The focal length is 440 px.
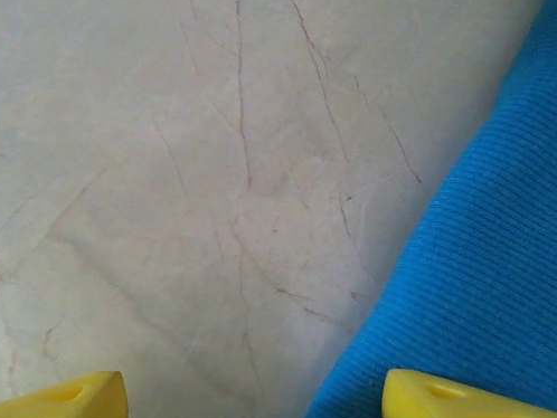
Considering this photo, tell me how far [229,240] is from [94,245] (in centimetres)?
3.4

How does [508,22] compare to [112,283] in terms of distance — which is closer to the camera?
[112,283]

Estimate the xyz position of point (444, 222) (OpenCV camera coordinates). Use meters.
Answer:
(0.039, 0.003, 0.105)

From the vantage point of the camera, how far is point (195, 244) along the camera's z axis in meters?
0.110

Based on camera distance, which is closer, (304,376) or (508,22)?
(304,376)

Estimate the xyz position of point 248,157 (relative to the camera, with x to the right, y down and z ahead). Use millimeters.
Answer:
(-8, -14, 116)

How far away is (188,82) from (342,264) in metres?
0.063

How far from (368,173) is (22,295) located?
0.305 ft

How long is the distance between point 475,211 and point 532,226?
1.3 centimetres

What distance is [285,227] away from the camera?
11.3 cm

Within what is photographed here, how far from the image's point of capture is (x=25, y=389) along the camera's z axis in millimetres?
98

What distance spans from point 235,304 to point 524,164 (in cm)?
7.5

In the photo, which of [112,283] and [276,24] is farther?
[276,24]

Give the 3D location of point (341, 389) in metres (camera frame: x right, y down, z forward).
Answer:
(0.014, 0.040, 0.097)

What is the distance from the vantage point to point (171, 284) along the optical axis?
0.107m

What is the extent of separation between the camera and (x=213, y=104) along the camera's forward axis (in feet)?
0.388

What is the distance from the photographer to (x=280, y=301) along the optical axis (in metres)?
0.109

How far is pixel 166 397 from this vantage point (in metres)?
0.101

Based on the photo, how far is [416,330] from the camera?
97mm

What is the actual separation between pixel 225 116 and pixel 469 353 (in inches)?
3.21

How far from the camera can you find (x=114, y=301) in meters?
0.104
